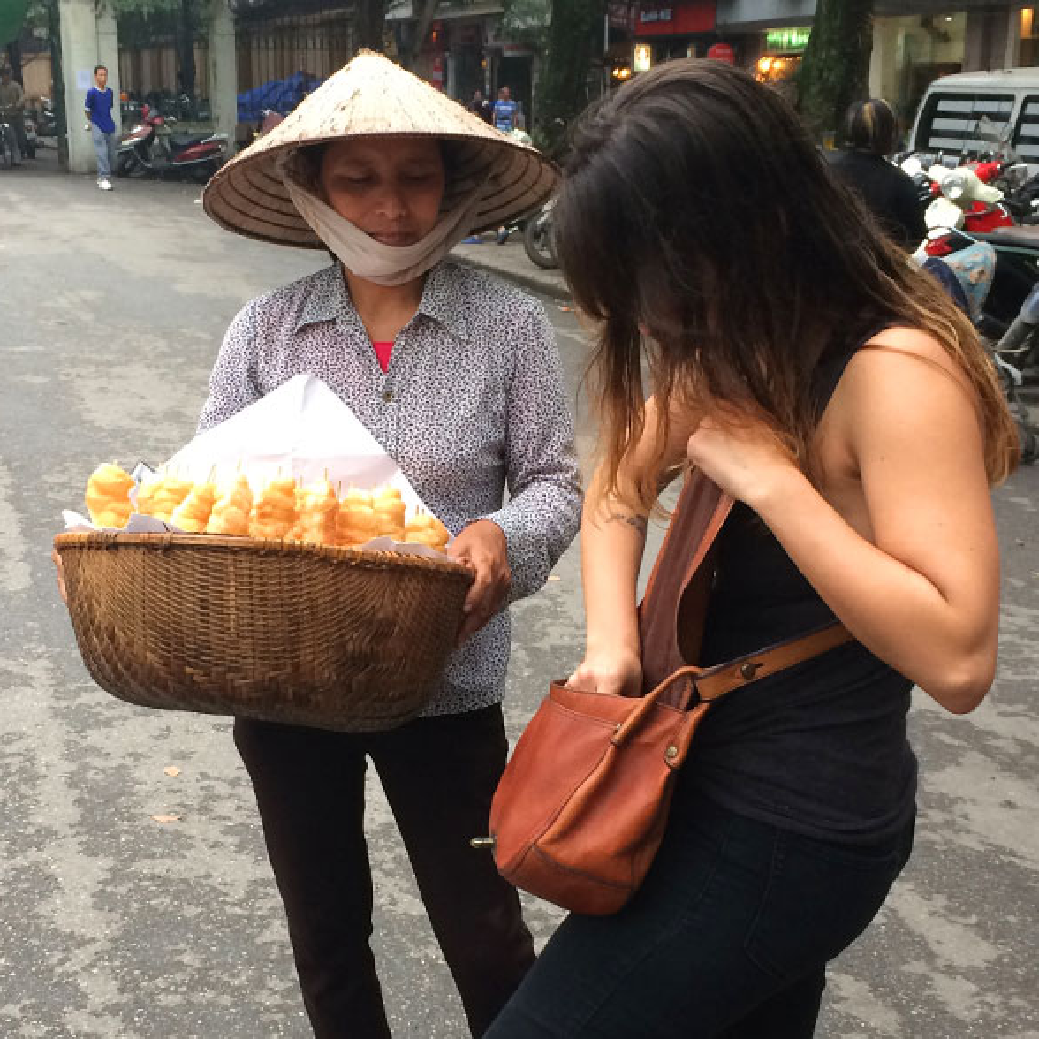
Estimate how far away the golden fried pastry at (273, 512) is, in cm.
200.8
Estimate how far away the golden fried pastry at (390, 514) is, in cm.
205.7
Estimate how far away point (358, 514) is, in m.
2.03
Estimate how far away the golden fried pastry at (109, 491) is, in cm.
218.4
